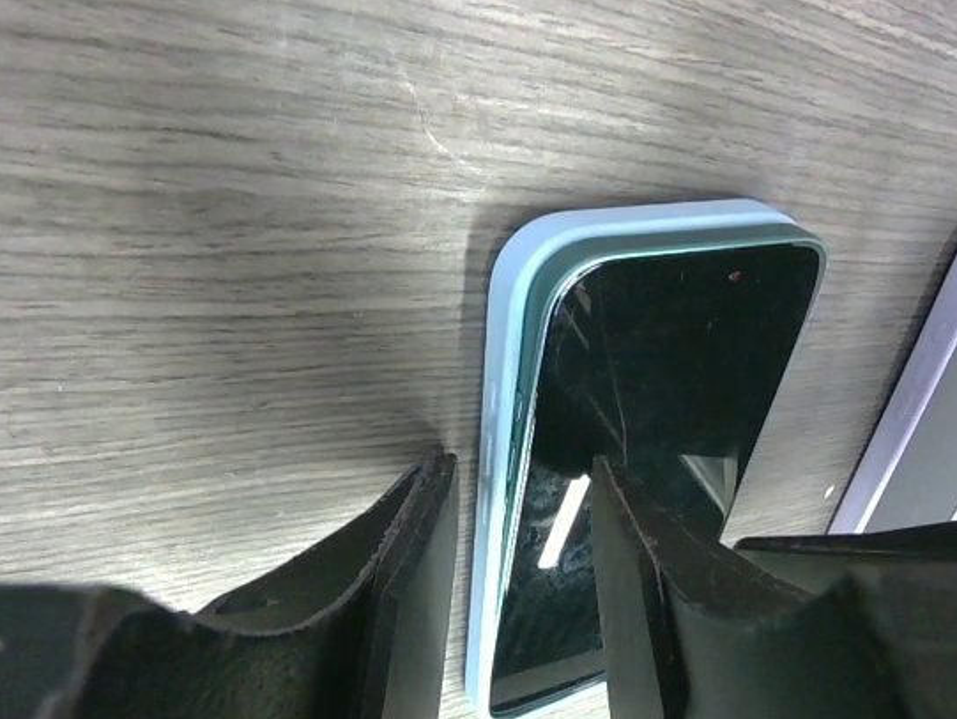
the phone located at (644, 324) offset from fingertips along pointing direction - 0.015 meters.
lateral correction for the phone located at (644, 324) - Right.
